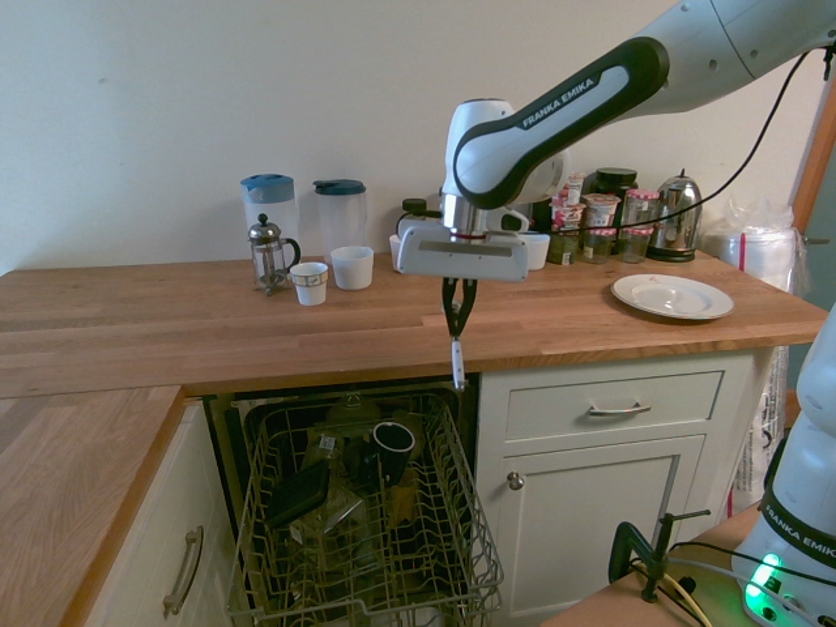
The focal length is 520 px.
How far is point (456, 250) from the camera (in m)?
0.800
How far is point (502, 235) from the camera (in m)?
0.782
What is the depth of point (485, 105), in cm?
71.0
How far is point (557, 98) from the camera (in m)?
0.563
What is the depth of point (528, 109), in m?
0.584
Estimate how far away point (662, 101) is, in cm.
53.8
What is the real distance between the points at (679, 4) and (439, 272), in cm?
44.0
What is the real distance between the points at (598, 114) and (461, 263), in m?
0.315
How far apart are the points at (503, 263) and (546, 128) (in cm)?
26.4
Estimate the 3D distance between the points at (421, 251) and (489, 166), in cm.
21.6
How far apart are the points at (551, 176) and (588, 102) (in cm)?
14.0
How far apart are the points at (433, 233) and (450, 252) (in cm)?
4.0
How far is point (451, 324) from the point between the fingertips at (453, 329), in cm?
1.8
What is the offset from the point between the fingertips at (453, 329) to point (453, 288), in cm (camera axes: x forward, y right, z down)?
-3.7, -0.3, -6.7
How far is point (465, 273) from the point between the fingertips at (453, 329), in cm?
10.4
